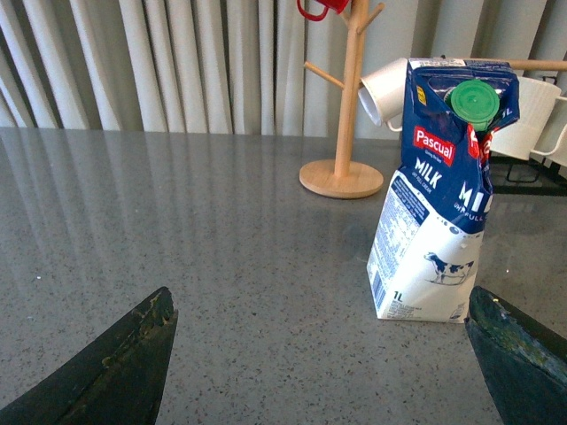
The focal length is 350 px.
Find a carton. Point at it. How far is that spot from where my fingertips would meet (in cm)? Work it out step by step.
Where the fingertips would meet: pixel (314, 292), depth ≈ 10.2 cm
Carton: pixel (434, 194), depth ≈ 24.6 cm
Ahead = object depth − fingertip depth = 24.6 − 10.2 = 14.4 cm
Right of the fingertips ≈ 9.6 cm
Down from the fingertips ≈ -3.8 cm
Total distance = √(ahead² + right² + down²) = √(14.4² + 9.6² + (-3.8)²) = 17.7 cm
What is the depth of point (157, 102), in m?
0.720
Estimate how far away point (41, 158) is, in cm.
59.4
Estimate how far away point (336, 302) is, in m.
0.312
